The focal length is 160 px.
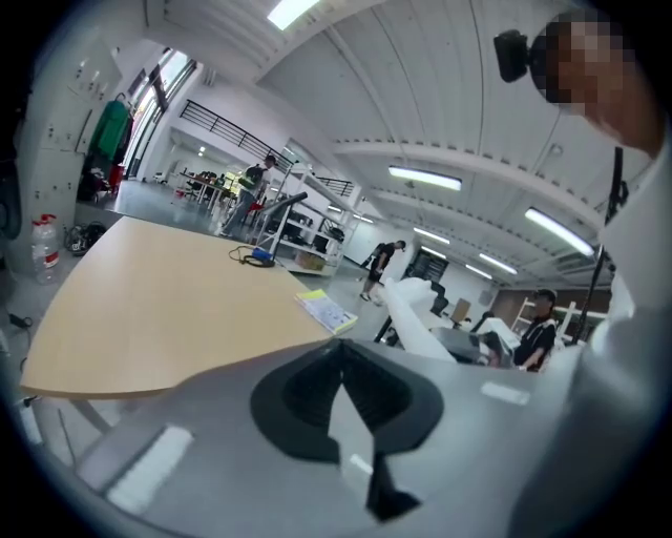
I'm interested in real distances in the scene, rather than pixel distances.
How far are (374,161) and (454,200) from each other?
176.1cm

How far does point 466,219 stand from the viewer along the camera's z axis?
2.792 meters

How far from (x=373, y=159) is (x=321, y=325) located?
319.8 cm

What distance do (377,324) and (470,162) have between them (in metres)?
2.699

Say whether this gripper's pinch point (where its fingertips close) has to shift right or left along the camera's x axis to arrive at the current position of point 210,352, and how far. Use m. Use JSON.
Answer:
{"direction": "left", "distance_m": 0.268}

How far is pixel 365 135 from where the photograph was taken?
209.4 centimetres

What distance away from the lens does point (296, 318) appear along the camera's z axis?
523 millimetres

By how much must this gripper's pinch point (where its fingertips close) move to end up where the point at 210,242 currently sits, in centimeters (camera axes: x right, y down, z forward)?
(-74.7, -17.9, 66.7)

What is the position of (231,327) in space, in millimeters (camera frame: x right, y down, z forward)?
(-271, 163, 346)

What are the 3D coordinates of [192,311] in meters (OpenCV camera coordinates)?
(-0.370, 0.123, 0.314)

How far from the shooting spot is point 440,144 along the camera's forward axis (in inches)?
60.37

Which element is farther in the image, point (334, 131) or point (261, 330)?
point (334, 131)

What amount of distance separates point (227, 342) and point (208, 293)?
21.0cm

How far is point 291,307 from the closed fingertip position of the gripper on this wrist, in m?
0.519

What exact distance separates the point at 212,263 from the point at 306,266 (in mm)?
2478

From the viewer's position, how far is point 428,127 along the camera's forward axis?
4.524ft

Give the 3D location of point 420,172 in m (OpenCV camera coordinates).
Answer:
(1.171, -1.281, 1.904)

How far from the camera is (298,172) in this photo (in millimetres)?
2392

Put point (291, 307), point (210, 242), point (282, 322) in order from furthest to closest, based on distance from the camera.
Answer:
1. point (210, 242)
2. point (291, 307)
3. point (282, 322)

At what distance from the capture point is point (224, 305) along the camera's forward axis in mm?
408

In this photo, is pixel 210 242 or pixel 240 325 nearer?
pixel 240 325

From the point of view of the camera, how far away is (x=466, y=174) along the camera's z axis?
5.770 ft

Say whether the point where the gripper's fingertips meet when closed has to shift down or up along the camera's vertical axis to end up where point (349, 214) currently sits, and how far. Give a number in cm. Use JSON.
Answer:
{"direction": "up", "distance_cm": 126.6}

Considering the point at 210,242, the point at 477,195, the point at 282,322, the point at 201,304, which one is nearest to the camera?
the point at 201,304

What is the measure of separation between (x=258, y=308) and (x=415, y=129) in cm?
245.5

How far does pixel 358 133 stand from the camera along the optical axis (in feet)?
7.006
